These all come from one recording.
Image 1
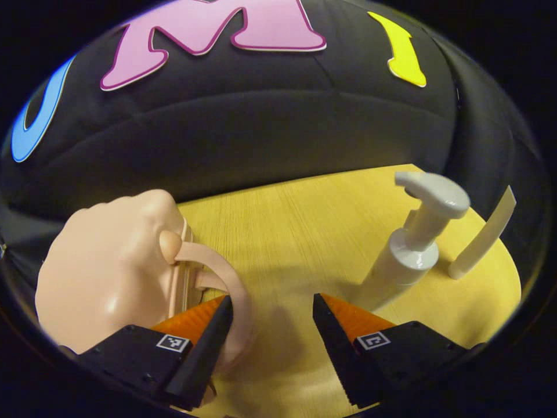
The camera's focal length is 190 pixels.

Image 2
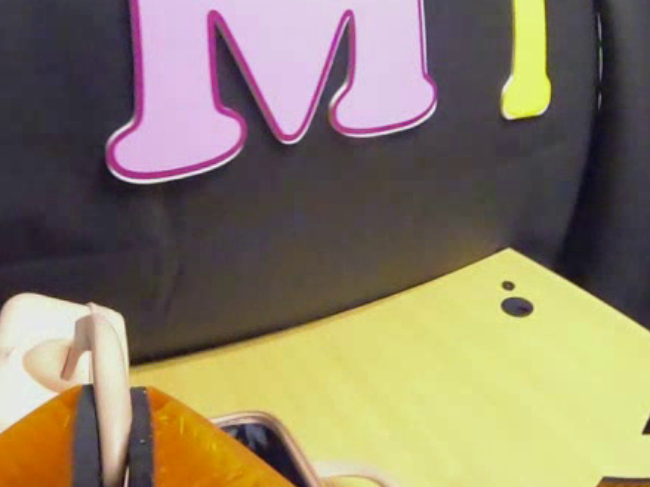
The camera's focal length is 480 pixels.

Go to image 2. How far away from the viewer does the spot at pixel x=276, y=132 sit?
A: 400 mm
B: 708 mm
A
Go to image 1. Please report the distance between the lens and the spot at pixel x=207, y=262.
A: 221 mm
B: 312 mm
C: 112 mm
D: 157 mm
D
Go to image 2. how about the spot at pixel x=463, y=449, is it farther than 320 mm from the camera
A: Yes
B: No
A
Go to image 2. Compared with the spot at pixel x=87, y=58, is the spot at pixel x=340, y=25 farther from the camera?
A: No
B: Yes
B
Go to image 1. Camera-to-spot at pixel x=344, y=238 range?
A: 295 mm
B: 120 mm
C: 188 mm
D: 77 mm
A
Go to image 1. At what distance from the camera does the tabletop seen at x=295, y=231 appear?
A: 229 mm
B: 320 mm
B
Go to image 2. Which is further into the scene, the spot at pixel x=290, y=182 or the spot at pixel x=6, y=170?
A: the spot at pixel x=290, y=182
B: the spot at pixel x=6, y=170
A
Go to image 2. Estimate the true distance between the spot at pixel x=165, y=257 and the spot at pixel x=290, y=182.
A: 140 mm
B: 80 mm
A
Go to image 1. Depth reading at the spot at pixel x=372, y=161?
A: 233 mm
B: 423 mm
B
